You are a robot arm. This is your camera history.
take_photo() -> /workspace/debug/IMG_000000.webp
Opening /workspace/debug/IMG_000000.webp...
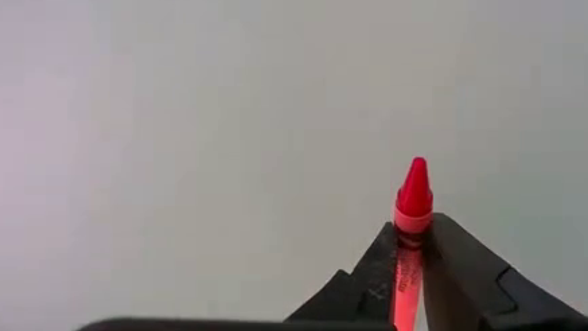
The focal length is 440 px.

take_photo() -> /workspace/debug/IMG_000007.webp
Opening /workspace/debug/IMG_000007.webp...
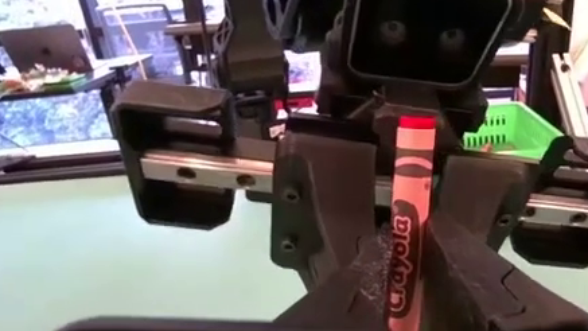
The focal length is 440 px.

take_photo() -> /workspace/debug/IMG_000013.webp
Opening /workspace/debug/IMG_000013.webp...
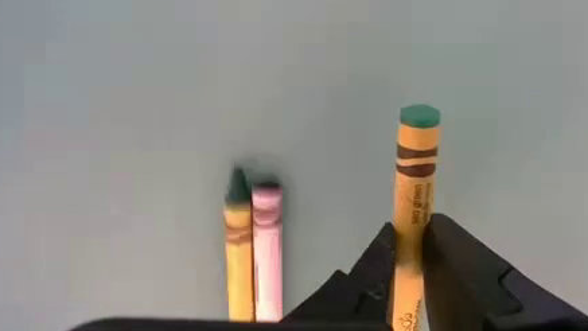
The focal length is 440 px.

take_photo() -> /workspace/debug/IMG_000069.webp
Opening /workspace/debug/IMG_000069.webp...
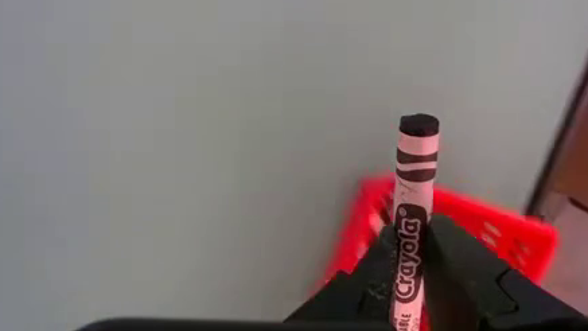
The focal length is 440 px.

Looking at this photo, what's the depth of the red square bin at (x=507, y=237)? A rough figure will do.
22 cm
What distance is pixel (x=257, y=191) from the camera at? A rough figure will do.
26 cm
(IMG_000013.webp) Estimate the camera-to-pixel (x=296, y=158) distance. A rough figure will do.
13 cm
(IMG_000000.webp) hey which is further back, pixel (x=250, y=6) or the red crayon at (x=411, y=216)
pixel (x=250, y=6)
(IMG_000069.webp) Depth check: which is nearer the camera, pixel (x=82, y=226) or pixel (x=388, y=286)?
pixel (x=388, y=286)
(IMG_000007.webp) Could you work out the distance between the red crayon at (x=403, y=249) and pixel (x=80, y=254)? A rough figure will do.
40 cm
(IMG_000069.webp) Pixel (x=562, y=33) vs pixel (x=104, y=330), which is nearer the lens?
pixel (x=104, y=330)
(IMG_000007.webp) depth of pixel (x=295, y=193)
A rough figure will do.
13 cm
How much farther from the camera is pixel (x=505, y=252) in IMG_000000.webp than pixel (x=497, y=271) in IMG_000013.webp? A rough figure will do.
8 cm
